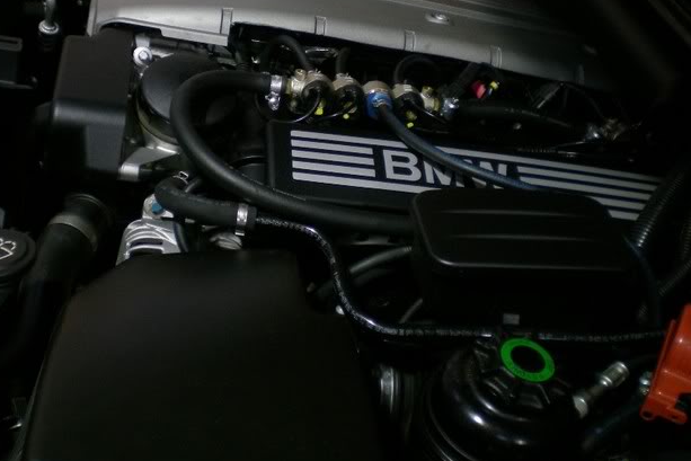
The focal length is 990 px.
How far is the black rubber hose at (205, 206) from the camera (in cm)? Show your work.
Opposite edges: (154, 188), (253, 227)
Actual size ≈ 9.2 cm
Size in the image = √((253 − 154)² + (227 − 188)²) = 106 px
Distance = focal length × actual size ÷ size in the image = 990 × 9.2 ÷ 106 = 85.9 cm
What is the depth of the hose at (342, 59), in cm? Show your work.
Opposite edges: (344, 47), (340, 74)
Actual size ≈ 2.6 cm
Size in the image = √((344 − 340)² + (74 − 47)²) = 27 px
Distance = focal length × actual size ÷ size in the image = 990 × 2.6 ÷ 27 = 95.3 cm
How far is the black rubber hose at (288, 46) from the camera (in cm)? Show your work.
Opposite edges: (261, 58), (311, 63)
Actual size ≈ 4.8 cm
Size in the image = √((311 − 261)² + (63 − 58)²) = 50 px
Distance = focal length × actual size ÷ size in the image = 990 × 4.8 ÷ 50 = 95.0 cm
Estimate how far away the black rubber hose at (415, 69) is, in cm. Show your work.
Opposite edges: (393, 70), (438, 69)
Actual size ≈ 4.3 cm
Size in the image = √((438 − 393)² + (70 − 69)²) = 45 px
Distance = focal length × actual size ÷ size in the image = 990 × 4.3 ÷ 45 = 94.6 cm
